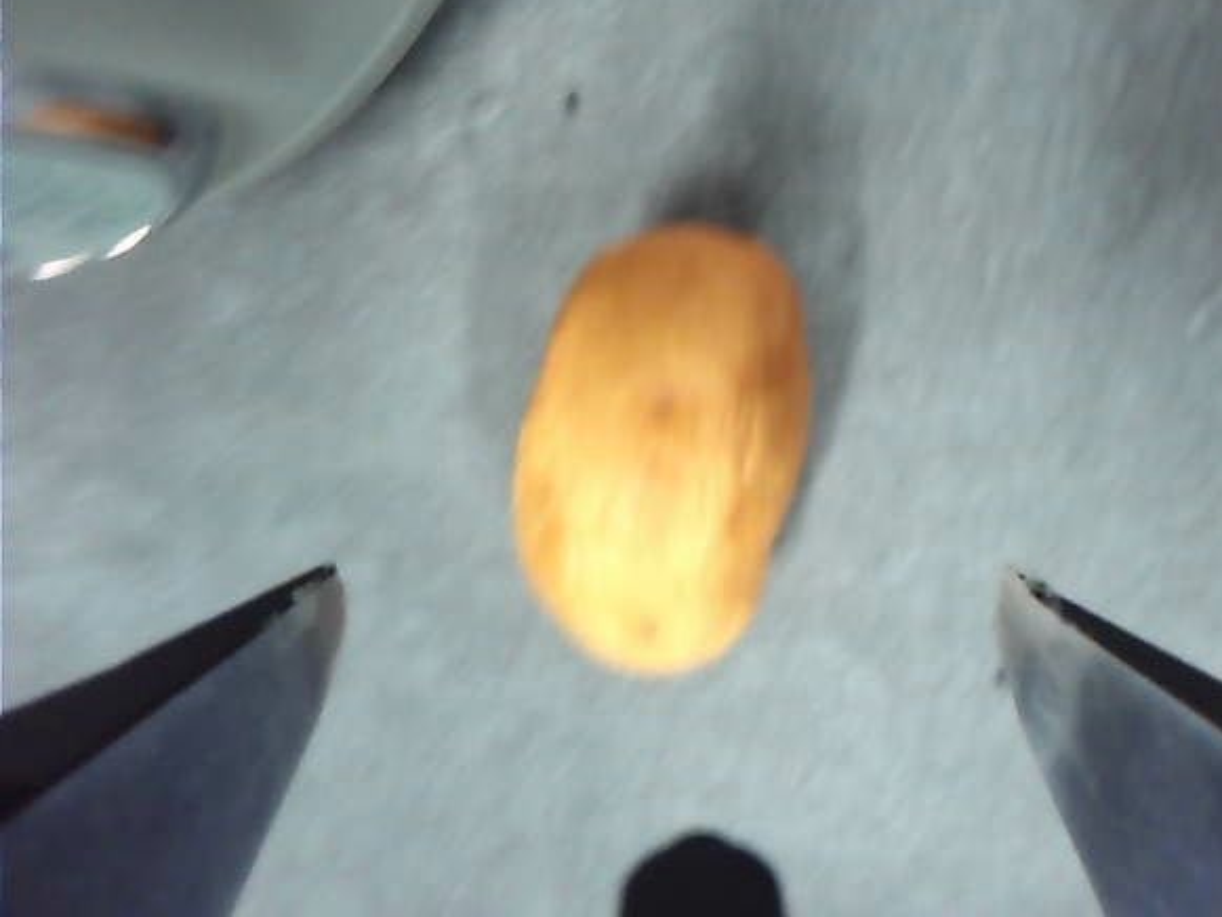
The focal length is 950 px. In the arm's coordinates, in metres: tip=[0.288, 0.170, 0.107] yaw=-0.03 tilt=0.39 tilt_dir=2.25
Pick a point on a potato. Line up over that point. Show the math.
Potato: pixel (665, 421)
Where the gripper would land: (758, 521)
Gap right in the picture ≈ -0.016 m
Gap up in the picture ≈ 0.021 m
Picture right, in the arm's axes = (cos(yaw), sin(yaw)) = (cos(-0.03), sin(-0.03)) = (1.000, -0.030)
Picture up, in the arm's axes = (-sin(yaw), cos(yaw)) = (0.030, 1.000)
Move = gap right × picture right + gap up × picture up = -0.016 × (1.000, -0.030) + 0.021 × (0.030, 1.000) = (-0.015, 0.021) m
Target = tip + move = (0.288, 0.170) + (-0.015, 0.021) = (0.273, 0.191) m
Length of the move = √((-0.015)² + 0.021²) = 0.026 m
Lined up before the move (within 0.02 m)? 0.026 ≥ 0.02, so no
